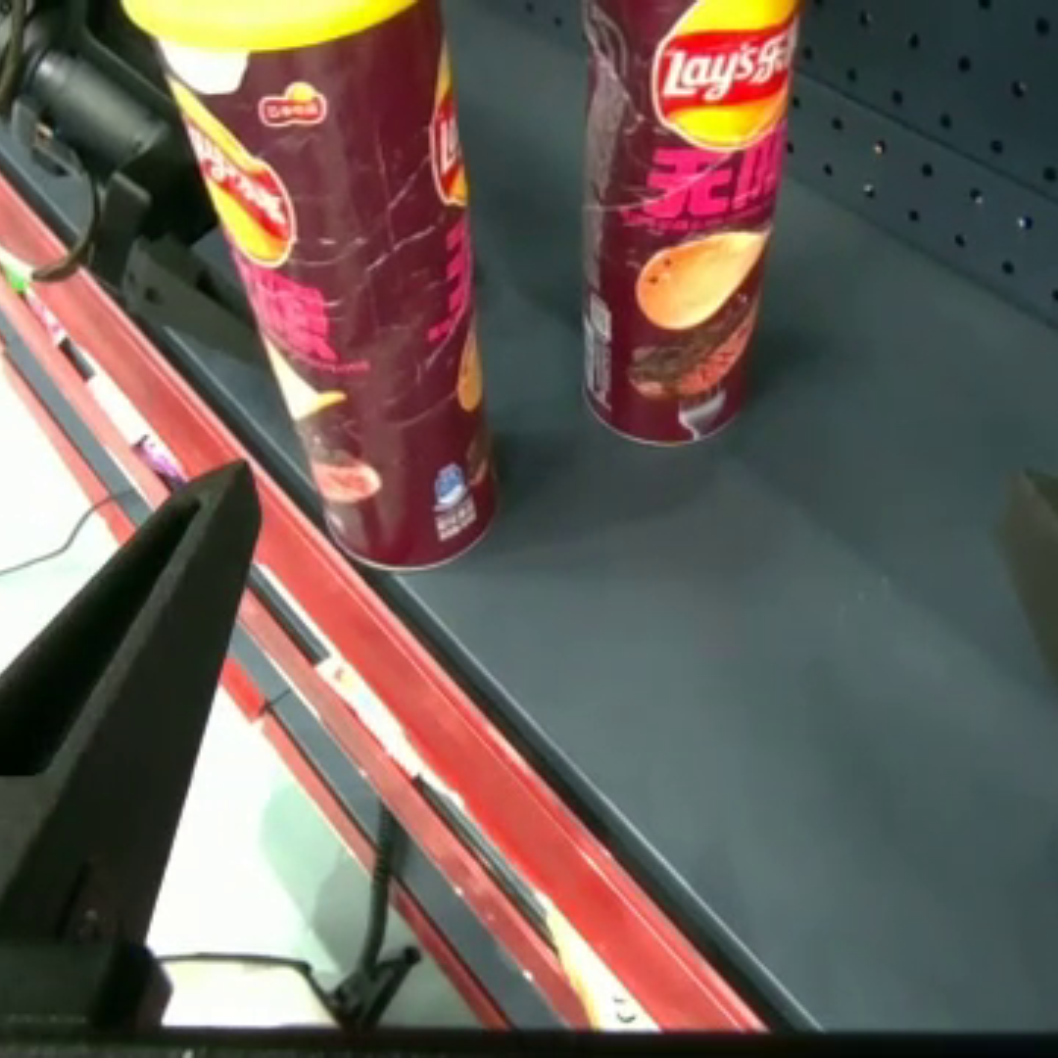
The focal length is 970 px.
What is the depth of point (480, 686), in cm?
31.9
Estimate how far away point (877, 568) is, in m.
0.333
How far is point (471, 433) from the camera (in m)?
0.305
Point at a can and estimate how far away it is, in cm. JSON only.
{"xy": [312, 86], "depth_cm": 19.0}
